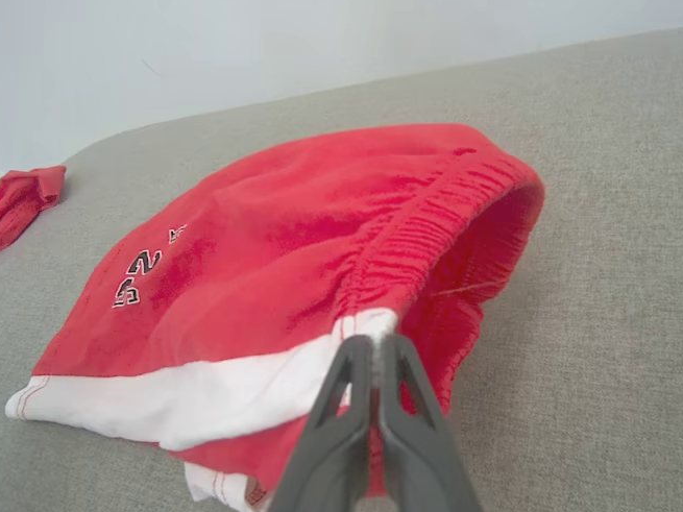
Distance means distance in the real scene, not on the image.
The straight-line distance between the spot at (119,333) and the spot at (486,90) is 278 mm.
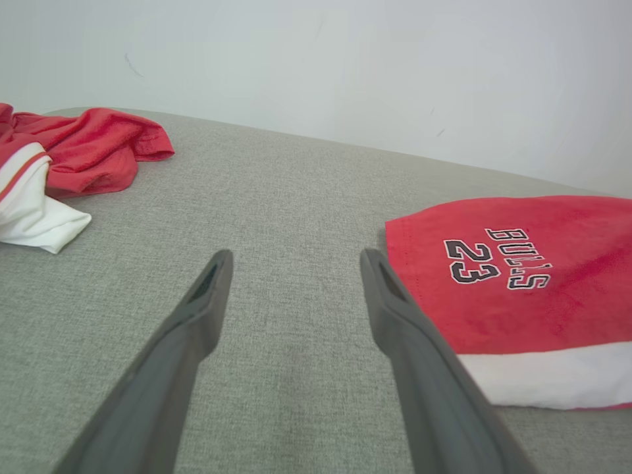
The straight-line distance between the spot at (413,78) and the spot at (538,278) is 460 mm.
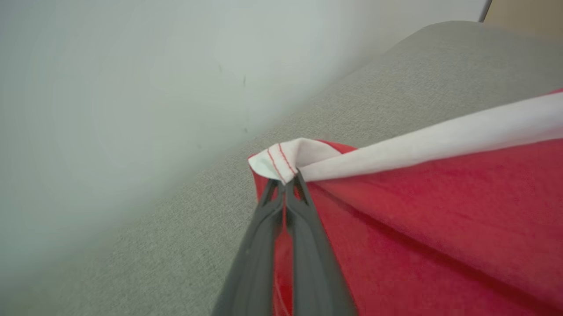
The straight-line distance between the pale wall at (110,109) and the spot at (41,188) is 130 mm.
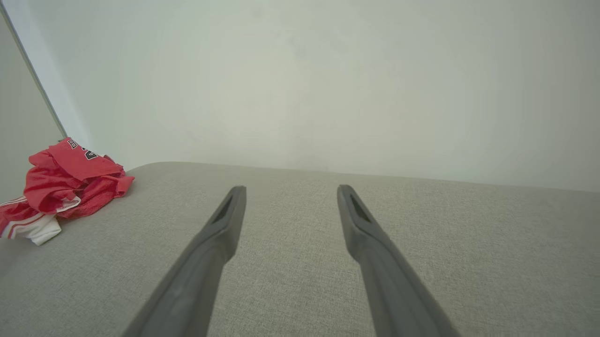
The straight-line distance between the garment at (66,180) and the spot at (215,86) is 385 mm.
